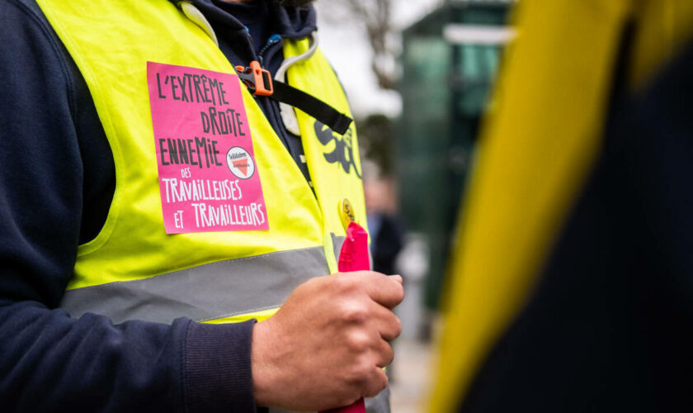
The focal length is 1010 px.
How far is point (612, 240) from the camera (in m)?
0.511
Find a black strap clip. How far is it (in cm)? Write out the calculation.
Pixel: (291, 97)
Endpoints: (236, 68), (349, 125)
Span in pixels = √((349 - 236)² + (125 - 68)²) = 127 px
Physical span ≈ 11.8 cm
Depth = focal length · physical span / span in pixels = 1010 · 11.8 / 127 = 93.8 cm
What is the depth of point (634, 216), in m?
0.507
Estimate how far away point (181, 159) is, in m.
0.827
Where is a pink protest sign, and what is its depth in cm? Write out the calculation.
Pixel: (203, 151)
Endpoints: (181, 67), (224, 230)
Span in pixels = √((224 - 181)² + (230 - 67)²) = 169 px
Physical span ≈ 14.1 cm
Depth = focal length · physical span / span in pixels = 1010 · 14.1 / 169 = 84.3 cm
